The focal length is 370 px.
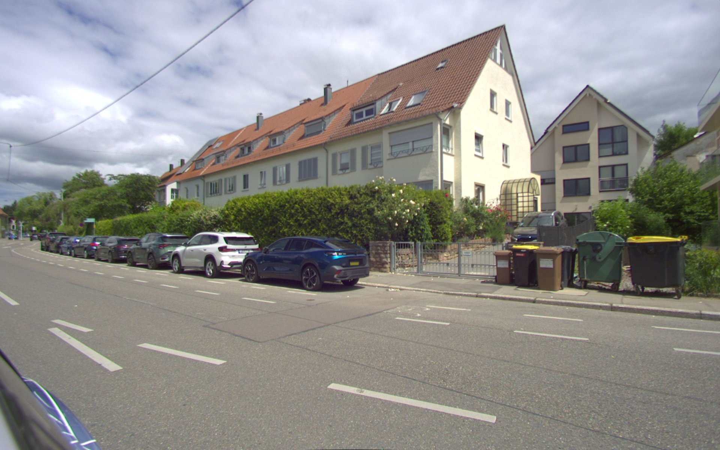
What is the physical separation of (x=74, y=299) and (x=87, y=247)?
18.5 meters

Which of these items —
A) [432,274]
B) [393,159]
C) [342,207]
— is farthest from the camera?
[393,159]

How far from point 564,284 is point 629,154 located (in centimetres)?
2629

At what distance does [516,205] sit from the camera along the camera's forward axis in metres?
22.4

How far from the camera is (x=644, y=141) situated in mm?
29066

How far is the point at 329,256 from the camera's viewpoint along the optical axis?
32.9ft

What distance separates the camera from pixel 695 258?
861 cm

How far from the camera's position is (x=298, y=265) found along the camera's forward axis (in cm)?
1055

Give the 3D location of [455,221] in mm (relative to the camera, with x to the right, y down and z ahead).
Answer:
(4666, -80, 17201)

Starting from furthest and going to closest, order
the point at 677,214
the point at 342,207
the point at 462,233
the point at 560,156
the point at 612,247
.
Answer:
the point at 560,156 > the point at 677,214 > the point at 462,233 > the point at 342,207 > the point at 612,247

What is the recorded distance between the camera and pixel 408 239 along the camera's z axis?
47.8 feet

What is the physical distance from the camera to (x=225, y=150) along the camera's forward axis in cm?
3855

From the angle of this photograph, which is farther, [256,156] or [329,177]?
[256,156]

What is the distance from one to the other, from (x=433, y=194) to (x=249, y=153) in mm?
23694

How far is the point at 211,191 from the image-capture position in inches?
1556

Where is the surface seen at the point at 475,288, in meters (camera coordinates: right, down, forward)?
(3.27, 1.71, 10.08)

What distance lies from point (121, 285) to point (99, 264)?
11630 mm

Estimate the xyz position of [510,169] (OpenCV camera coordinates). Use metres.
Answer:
(10.14, -3.43, 24.33)

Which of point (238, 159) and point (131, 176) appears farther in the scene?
point (131, 176)

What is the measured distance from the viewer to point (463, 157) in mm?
19750

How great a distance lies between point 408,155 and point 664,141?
34776 mm

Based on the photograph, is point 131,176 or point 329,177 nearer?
point 329,177

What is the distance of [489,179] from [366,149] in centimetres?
779
